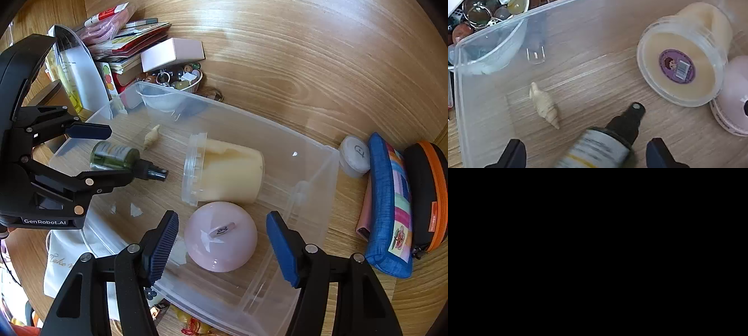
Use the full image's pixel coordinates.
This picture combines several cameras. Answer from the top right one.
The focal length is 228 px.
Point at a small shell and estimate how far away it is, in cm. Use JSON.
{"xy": [544, 105], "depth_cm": 17.5}
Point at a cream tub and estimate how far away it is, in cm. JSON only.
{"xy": [683, 61], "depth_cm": 14.1}
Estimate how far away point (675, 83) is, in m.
0.157
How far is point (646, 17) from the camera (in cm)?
18.2
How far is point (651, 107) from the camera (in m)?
0.180
